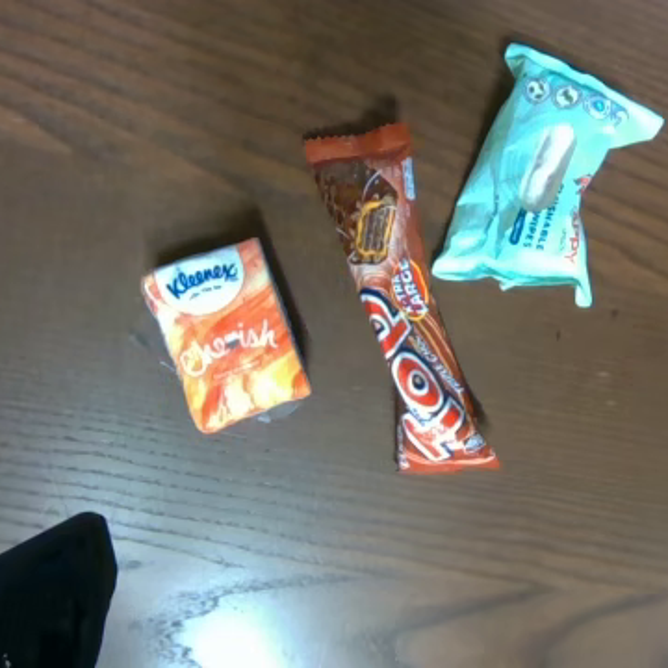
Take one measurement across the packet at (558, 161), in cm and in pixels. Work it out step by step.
Physical size ~ 10.9 cm
Edges: (516, 286), (588, 75)
Size in the image = sqrt((588 - 516)**2 + (286 - 75)**2) = 223 px
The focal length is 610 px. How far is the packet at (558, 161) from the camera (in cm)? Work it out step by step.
Distance from the camera = focal length * physical size / size in the image = 610 * 10.9 / 223 = 29.8 cm
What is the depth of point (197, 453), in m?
0.289
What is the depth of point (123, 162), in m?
0.271
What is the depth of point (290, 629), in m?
0.308
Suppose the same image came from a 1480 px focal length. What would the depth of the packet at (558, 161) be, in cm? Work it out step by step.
Distance from the camera = focal length * physical size / size in the image = 1480 * 10.9 / 223 = 72.3 cm
